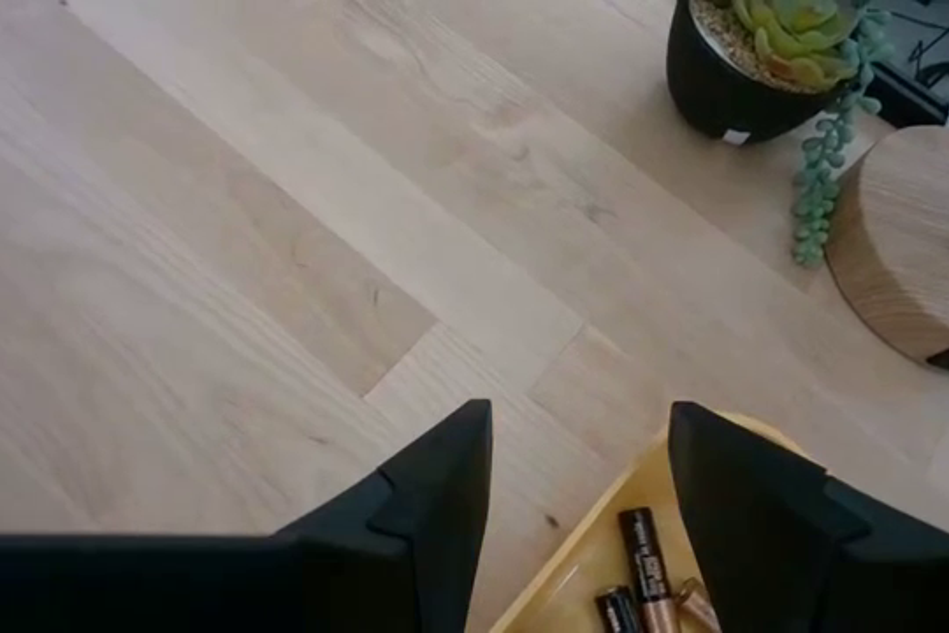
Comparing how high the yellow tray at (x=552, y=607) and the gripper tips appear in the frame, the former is lower.
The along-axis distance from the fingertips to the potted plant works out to 188mm.
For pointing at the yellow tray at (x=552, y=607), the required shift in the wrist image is down.
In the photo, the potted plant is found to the right of the gripper.
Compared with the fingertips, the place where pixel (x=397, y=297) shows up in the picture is higher.
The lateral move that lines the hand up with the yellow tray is 2mm left.
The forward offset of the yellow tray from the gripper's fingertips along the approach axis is 66mm.
